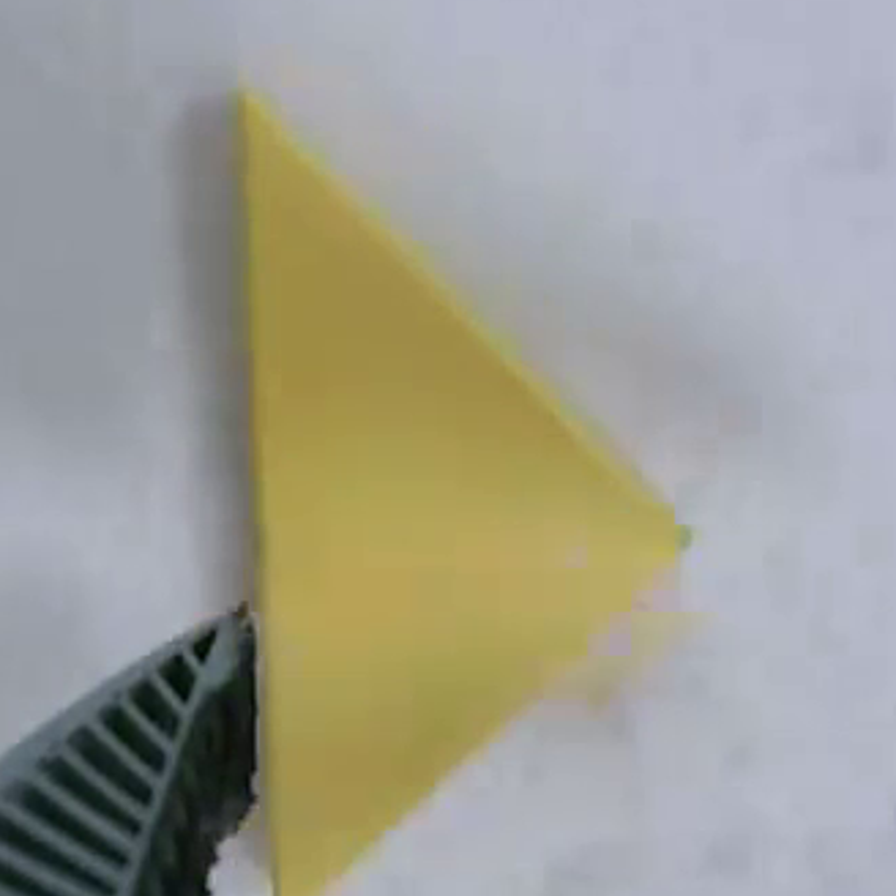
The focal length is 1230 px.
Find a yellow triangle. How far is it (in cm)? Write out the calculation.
Pixel: (454, 544)
Edges: (256, 512), (658, 499)
Size in the image = √((658 − 256)² + (512 − 499)²) = 402 px
True size ≈ 4.7 cm
Distance = focal length × true size / size in the image = 1230 × 4.7 / 402 = 14.4 cm
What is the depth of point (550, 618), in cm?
14.7
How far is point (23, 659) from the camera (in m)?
0.151
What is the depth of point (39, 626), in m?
0.149
